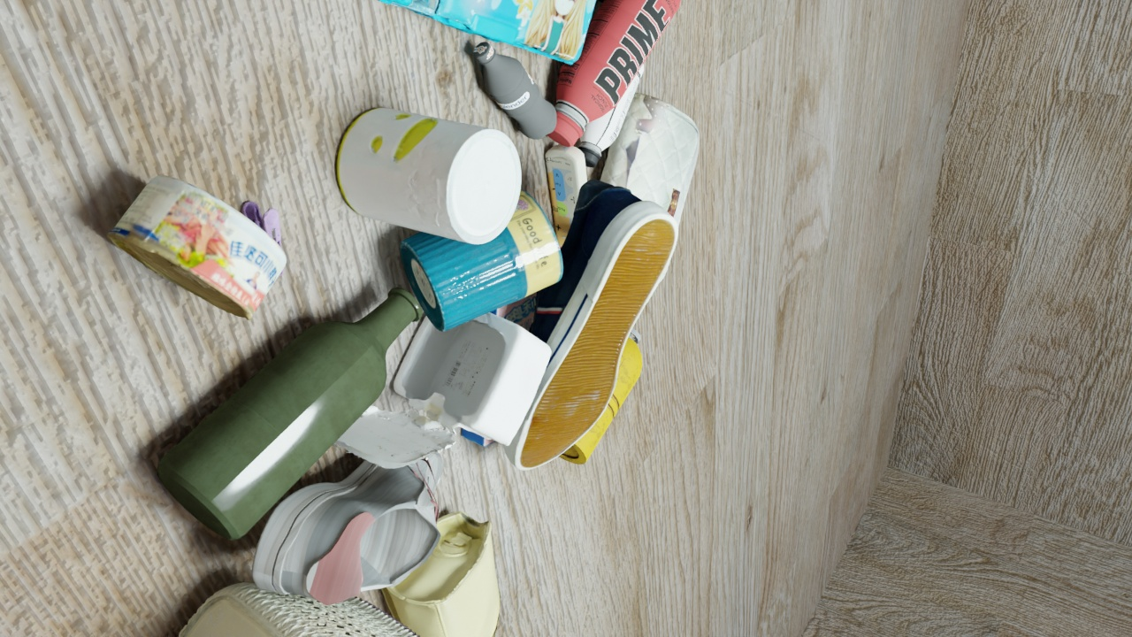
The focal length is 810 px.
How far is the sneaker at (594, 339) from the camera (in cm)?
75.2
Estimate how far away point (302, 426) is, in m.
0.529
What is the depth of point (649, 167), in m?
0.849
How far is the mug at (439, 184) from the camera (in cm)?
58.0
